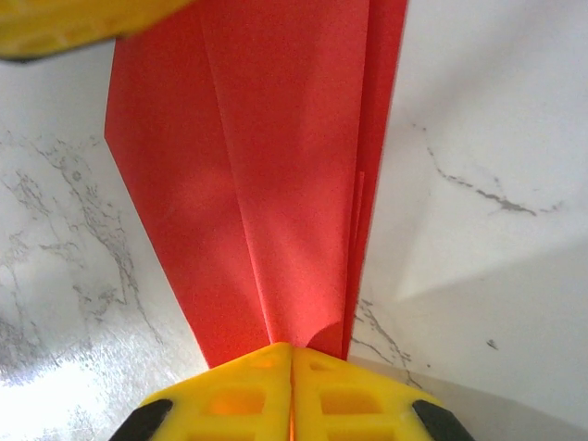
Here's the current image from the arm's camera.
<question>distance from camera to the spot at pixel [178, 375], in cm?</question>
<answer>11.7 cm</answer>
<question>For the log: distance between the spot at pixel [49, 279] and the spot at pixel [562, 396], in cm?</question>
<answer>17.6 cm</answer>
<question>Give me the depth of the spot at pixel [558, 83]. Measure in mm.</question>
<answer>63 mm</answer>
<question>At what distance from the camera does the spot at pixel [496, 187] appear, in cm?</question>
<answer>6.9 cm</answer>
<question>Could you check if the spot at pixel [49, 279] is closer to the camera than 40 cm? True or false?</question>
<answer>true</answer>
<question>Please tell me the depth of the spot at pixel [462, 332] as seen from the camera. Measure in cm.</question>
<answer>7.3 cm</answer>
